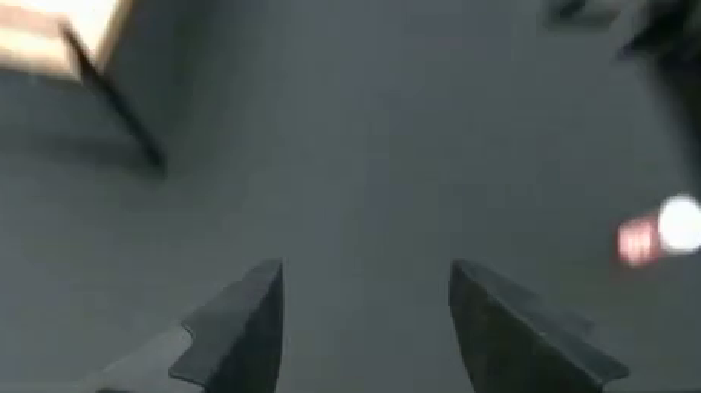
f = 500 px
> Which sits further from the lens, the surface at (x=306, y=3) or the surface at (x=492, y=237)?
Farther: the surface at (x=306, y=3)
> Which is the closer of the two, the surface at (x=260, y=363) or the surface at (x=547, y=133)?
The surface at (x=260, y=363) is in front.
> Estimate the true distance between the surface at (x=247, y=173) and the surface at (x=547, y=133). No need to be exact.
Just about 26 cm.
> Could you tell me how far apart the surface at (x=306, y=3) and the surface at (x=492, y=237) really are? No need to be exact.
Close to 27 cm.
> camera to the surface at (x=247, y=173) distance pls
No need to be exact.
Roughly 41 cm from the viewpoint.
> What distance separates the surface at (x=176, y=11) from the camera? No need to be exact.
It's about 45 cm away.
> How far is the surface at (x=280, y=138) from the surface at (x=176, y=11)? No need to be exact.
~17 cm
> Estimate the camera's range to the surface at (x=280, y=138). No need to be exact.
Roughly 42 cm from the viewpoint.
